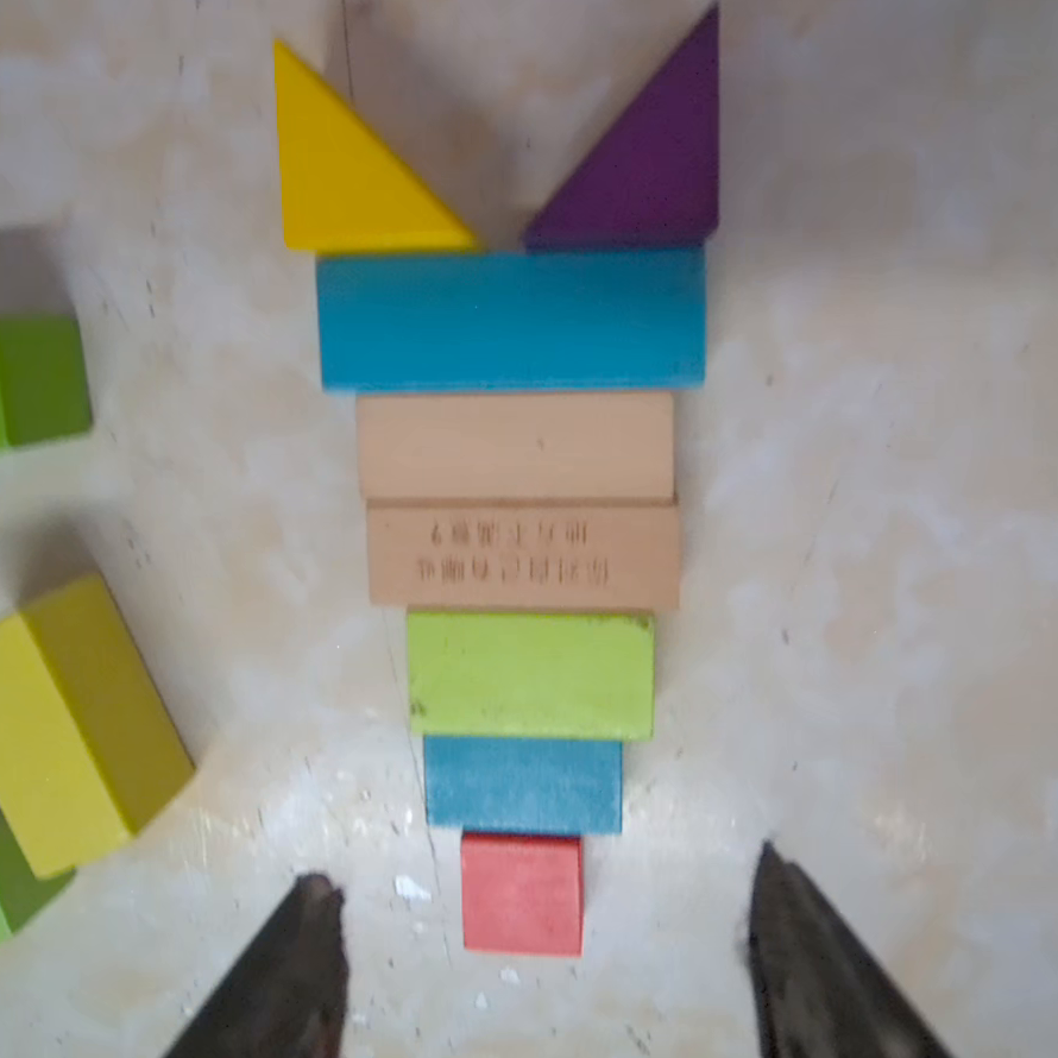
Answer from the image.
- the red cube @ x=522, y=874 z distance from camera: 20.0 cm.
- the blue block @ x=467, y=319 z distance from camera: 18.3 cm.
- the green block @ x=507, y=675 z distance from camera: 19.4 cm.
